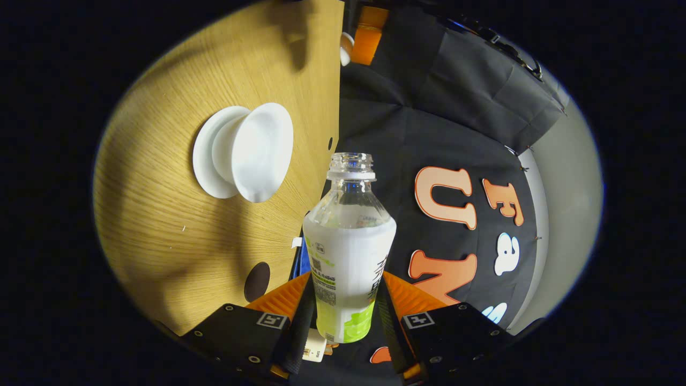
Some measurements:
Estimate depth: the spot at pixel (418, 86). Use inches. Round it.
Around 23in.
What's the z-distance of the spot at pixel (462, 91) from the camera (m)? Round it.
Around 0.55m.
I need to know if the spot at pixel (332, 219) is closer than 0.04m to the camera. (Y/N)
N.
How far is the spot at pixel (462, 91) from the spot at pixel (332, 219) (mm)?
Around 993mm.
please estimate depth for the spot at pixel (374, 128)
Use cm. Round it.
Around 71cm.
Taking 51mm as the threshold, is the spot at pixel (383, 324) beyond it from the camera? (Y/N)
Y.
